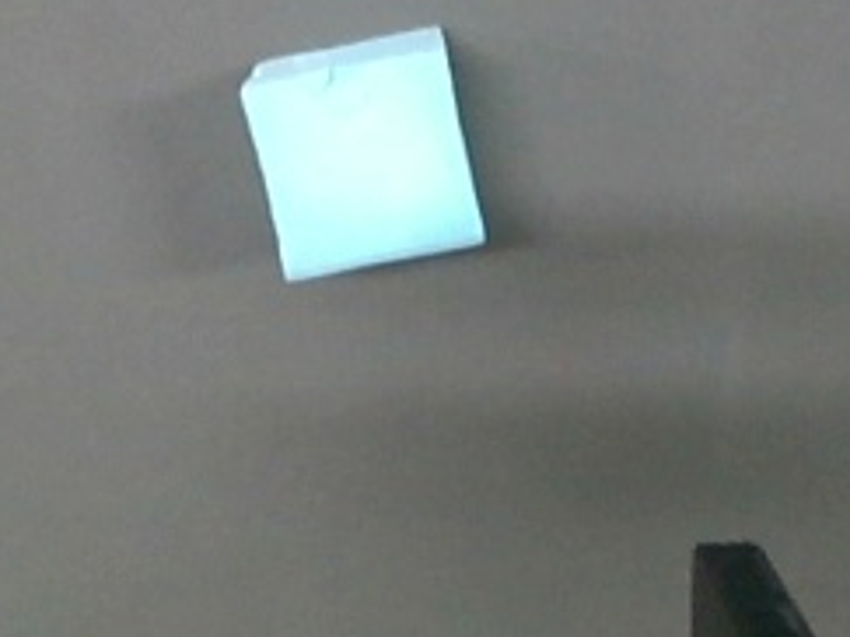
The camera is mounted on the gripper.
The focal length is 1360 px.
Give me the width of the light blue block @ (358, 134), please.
Roughly 5.9 centimetres.
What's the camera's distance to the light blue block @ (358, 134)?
Roughly 40.2 centimetres.
